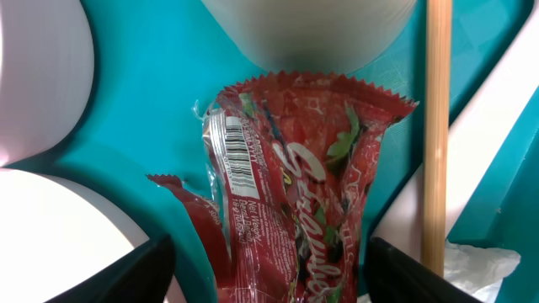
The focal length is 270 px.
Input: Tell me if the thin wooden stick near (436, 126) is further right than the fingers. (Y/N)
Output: Y
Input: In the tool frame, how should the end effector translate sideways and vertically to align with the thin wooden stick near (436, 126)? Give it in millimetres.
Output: To line the gripper up with the thin wooden stick near (436, 126) in its own frame, it should move 55 mm to the right and 40 mm up.
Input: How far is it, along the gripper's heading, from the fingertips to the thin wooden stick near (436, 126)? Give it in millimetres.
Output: The forward distance from the fingertips along the approach axis to the thin wooden stick near (436, 126) is 13 mm.
